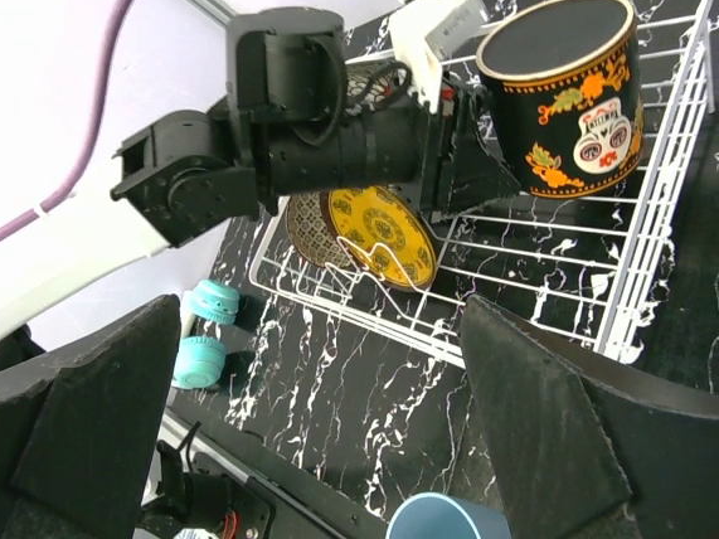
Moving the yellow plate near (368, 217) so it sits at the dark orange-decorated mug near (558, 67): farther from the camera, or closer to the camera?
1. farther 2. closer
2.
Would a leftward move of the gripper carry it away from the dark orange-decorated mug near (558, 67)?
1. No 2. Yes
2.
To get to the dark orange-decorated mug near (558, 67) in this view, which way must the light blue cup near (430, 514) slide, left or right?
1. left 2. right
2.
